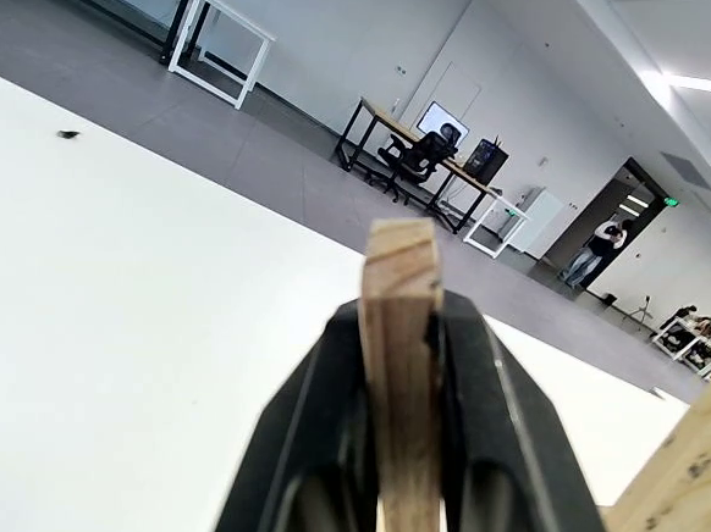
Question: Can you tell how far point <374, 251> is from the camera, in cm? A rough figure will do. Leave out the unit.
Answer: 7

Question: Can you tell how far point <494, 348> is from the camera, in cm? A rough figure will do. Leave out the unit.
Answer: 6

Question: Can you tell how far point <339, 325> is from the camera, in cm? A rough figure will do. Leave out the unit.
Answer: 7

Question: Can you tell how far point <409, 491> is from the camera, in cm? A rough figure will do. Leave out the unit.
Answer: 7

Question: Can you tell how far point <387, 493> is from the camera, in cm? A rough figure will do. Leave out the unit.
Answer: 7

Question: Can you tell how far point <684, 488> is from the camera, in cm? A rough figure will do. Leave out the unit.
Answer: 16

